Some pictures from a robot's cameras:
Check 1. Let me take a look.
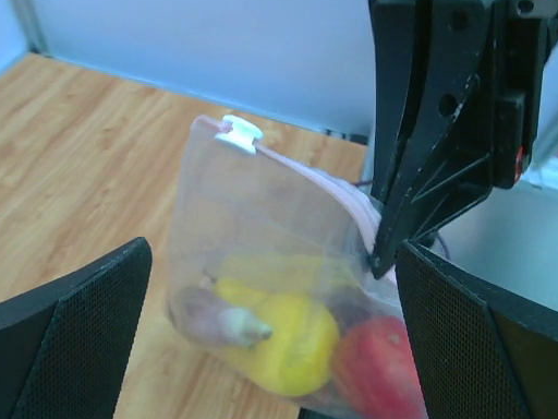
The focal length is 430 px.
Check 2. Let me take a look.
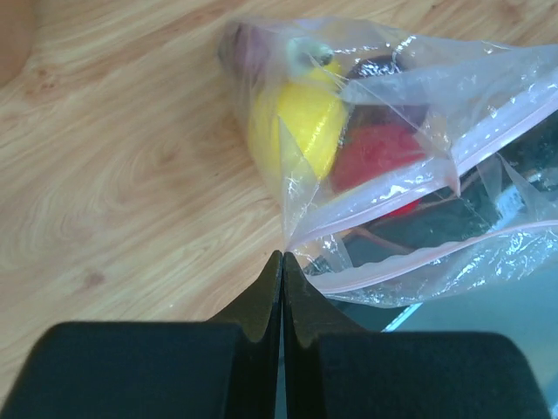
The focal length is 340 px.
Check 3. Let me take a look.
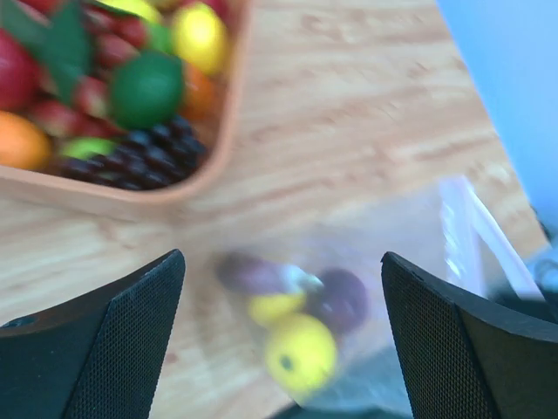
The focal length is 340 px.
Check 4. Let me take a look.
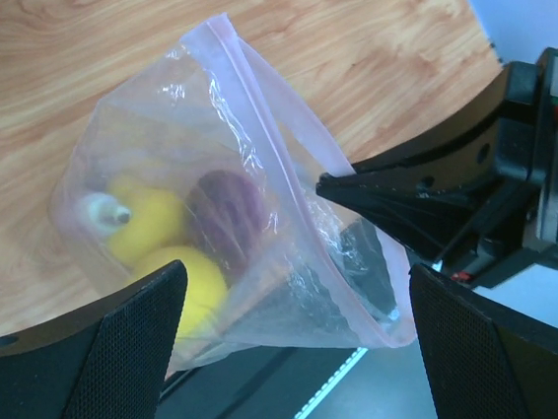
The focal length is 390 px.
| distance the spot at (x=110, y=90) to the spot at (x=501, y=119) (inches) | 14.7 |
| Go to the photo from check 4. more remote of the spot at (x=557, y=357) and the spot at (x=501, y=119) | spot at (x=501, y=119) |
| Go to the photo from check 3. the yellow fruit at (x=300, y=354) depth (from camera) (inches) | 13.2 |
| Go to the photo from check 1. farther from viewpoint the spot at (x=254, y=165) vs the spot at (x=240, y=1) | spot at (x=240, y=1) |
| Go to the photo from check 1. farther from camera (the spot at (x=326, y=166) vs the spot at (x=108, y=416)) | spot at (x=326, y=166) |
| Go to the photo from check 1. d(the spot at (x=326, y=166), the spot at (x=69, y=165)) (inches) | 16.6 |
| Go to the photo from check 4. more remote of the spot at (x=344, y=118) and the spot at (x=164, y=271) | spot at (x=344, y=118) |
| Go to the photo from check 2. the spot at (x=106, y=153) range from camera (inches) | 11.6 |
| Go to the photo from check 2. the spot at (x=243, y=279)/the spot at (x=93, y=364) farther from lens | spot at (x=243, y=279) |
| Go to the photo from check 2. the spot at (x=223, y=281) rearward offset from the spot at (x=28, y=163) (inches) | 2.6 |
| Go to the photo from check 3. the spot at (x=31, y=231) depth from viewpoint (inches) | 14.8 |
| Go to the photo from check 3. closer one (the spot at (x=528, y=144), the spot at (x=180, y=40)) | spot at (x=180, y=40) |
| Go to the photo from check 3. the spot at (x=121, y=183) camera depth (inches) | 12.0 |
